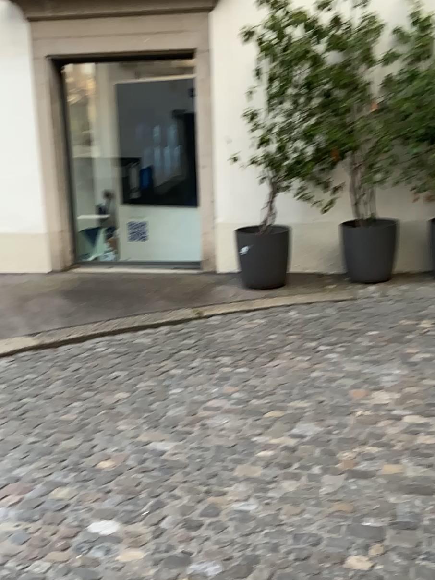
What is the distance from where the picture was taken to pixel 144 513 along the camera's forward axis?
3.10 metres

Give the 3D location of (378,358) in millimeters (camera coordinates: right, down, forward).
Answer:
(1034, 446, 4903)

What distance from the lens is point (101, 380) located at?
4.86 metres

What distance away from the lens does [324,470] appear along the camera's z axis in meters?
3.38

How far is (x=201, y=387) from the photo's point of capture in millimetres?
4588

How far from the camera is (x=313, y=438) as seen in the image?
3745mm

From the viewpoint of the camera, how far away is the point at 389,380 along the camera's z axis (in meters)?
4.50

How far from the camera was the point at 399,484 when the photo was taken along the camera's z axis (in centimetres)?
318

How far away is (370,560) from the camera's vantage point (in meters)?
2.63

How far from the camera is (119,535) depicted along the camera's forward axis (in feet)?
9.66
